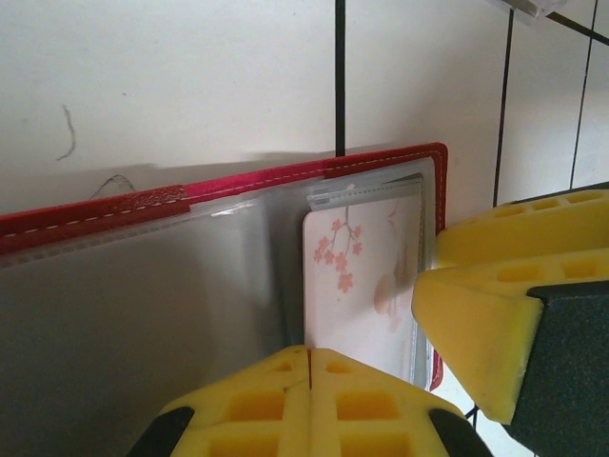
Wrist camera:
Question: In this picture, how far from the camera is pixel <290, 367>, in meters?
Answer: ~0.081 m

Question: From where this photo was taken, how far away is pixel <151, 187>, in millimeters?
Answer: ~80 mm

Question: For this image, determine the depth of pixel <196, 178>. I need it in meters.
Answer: ~0.086 m

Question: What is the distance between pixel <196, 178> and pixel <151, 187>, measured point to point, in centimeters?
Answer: ~1.0 cm

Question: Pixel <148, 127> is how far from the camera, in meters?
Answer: ~0.078 m

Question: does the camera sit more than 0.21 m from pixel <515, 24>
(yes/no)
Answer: no

